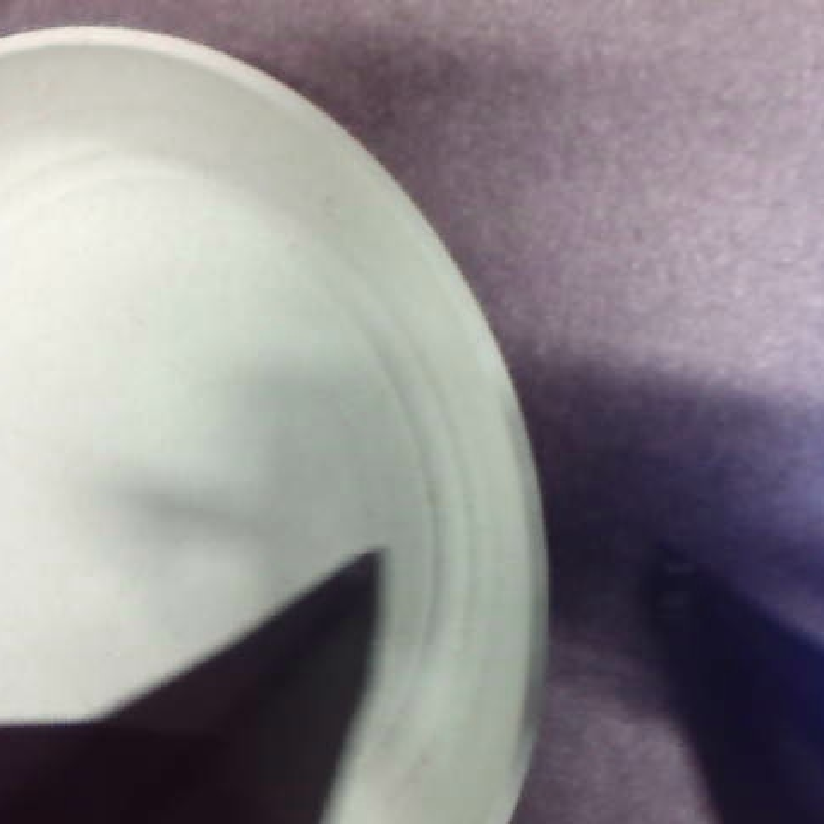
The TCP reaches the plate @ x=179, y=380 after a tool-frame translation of 6.8cm to the left, 2.3cm up and 3.5cm forward.
